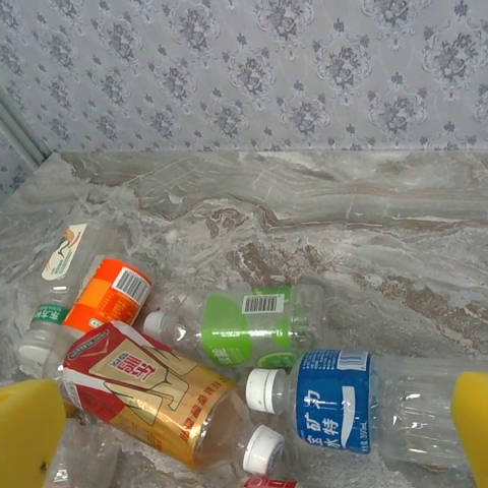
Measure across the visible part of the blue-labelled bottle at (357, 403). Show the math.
True size ≈ 6.3 cm
Endpoints: (353, 452), (363, 351)
Apparent size = √((363 - 353)² + (452 - 351)²) = 101 px
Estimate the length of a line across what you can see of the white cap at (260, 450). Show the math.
True size ≈ 2.2 cm
Endpoints: (247, 444), (277, 459)
Apparent size = √((277 - 247)² + (459 - 444)²) = 34 px
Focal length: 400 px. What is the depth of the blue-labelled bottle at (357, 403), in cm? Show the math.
Distance = focal length × true size / apparent size = 400 × 6.3 / 101 = 25.0 cm
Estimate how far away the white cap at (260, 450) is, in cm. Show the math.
Distance = focal length × true size / apparent size = 400 × 2.2 / 34 = 25.9 cm
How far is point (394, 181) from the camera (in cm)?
44.8
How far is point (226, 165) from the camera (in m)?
0.56
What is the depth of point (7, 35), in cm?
58.4
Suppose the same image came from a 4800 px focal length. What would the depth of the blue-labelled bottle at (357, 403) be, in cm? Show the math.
Distance = focal length × true size / apparent size = 4800 × 6.3 / 101 = 299.4 cm
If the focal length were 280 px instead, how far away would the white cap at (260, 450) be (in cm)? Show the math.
Distance = focal length × true size / apparent size = 280 × 2.2 / 34 = 18.1 cm
